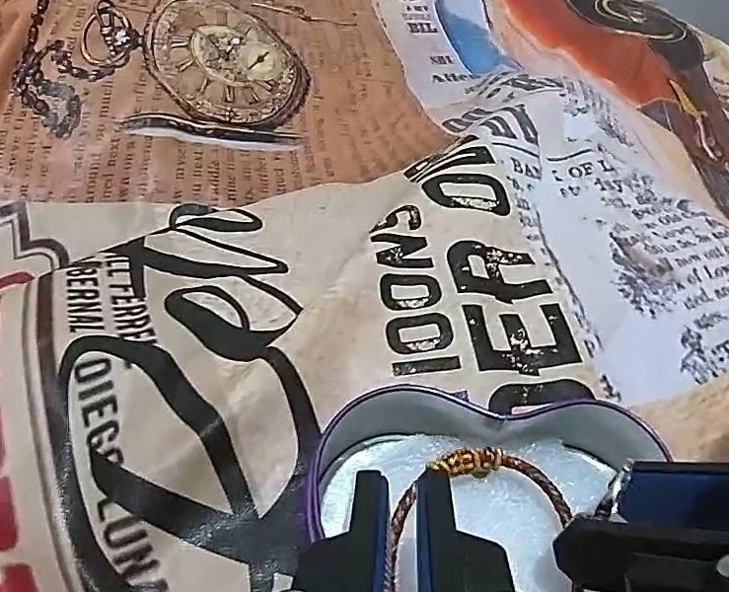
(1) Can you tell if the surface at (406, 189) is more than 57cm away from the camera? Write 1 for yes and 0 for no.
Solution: 0
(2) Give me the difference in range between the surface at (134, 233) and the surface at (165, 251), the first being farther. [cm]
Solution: 6.8
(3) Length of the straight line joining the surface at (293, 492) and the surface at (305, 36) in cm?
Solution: 41.5
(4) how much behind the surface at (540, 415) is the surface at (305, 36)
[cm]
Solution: 31.4
